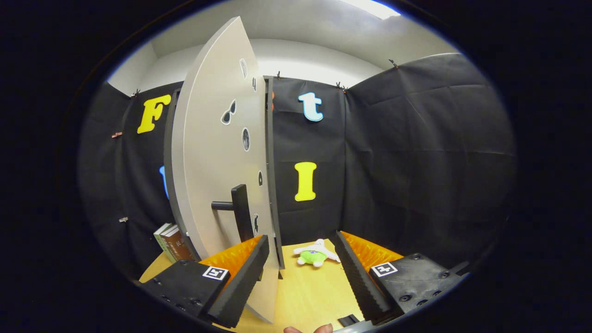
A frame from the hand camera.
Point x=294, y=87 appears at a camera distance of 1.082 m.
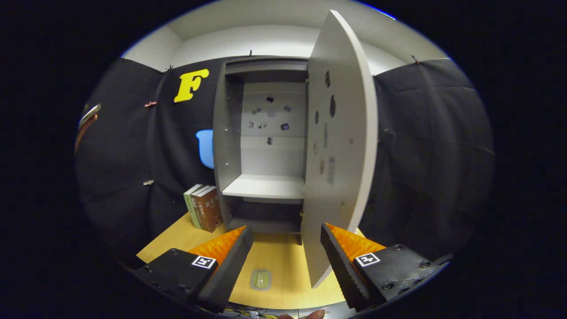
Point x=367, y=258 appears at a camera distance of 0.055 m.
